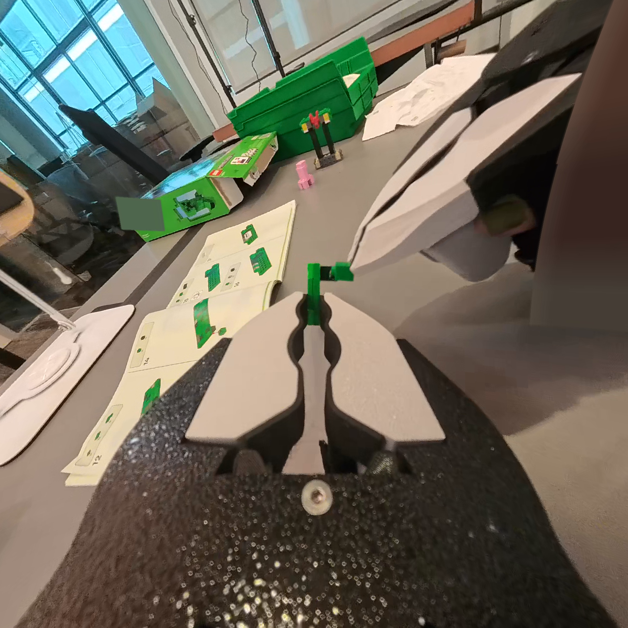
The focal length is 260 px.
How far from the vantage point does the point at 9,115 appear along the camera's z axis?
12.745ft

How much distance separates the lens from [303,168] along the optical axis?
17.50 inches

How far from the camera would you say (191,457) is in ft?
0.195

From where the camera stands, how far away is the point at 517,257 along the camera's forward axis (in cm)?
12.0

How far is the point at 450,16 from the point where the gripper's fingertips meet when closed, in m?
0.834

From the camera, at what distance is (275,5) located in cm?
298.4

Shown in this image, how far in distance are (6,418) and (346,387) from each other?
0.471 meters

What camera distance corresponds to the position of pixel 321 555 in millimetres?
43

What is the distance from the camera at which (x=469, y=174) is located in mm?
89

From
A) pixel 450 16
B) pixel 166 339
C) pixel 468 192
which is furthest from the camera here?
pixel 450 16

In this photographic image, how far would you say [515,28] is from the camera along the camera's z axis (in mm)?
2496

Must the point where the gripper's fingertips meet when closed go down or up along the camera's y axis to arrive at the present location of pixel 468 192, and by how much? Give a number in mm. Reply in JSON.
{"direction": "up", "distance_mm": 33}

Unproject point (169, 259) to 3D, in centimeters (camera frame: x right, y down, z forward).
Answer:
(-27.0, -10.1, 49.3)

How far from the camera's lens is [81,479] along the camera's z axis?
0.713 ft

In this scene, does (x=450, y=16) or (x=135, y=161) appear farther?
(x=135, y=161)

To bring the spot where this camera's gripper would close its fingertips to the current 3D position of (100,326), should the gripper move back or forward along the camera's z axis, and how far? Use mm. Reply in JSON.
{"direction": "forward", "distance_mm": 256}

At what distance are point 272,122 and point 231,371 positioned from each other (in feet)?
2.208

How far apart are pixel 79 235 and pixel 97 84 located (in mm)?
2871

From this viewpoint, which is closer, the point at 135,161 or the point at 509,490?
the point at 509,490

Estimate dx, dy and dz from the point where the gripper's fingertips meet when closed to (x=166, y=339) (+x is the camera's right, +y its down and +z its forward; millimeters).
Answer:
(-161, 36, 143)

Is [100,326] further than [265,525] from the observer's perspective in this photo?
Yes

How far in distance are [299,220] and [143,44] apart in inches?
182.51

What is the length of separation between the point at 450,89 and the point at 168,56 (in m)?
4.435

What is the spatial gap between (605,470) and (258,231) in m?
0.418

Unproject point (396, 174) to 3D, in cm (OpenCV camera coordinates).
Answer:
(4.4, -7.4, 14.0)

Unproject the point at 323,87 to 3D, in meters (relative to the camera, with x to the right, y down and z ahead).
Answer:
(0.018, -0.431, 0.501)

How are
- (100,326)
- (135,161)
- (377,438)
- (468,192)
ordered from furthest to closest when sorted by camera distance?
(135,161), (100,326), (468,192), (377,438)
